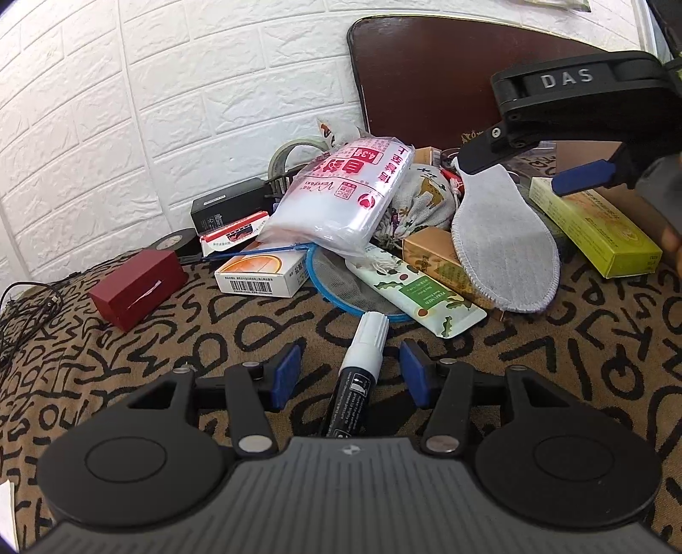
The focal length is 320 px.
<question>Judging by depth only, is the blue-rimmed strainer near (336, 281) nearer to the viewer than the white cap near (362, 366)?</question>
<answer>no</answer>
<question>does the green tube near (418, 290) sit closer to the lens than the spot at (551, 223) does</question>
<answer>yes</answer>
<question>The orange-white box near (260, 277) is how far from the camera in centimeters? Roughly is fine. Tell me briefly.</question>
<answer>20 centimeters from the camera.</answer>
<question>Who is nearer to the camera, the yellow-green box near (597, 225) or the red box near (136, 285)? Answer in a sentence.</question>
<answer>Pretty sure it's the yellow-green box.</answer>
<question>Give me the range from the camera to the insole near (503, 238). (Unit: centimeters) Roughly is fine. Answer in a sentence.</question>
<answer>That's 17 centimeters.</answer>
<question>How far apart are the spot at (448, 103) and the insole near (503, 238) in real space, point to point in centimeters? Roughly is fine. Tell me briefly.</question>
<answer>Close to 33 centimeters.</answer>
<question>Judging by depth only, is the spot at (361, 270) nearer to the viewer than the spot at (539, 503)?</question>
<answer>no</answer>
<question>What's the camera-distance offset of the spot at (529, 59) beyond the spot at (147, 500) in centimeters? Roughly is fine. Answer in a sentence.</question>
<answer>The spot at (529, 59) sits 34 centimeters further back.</answer>
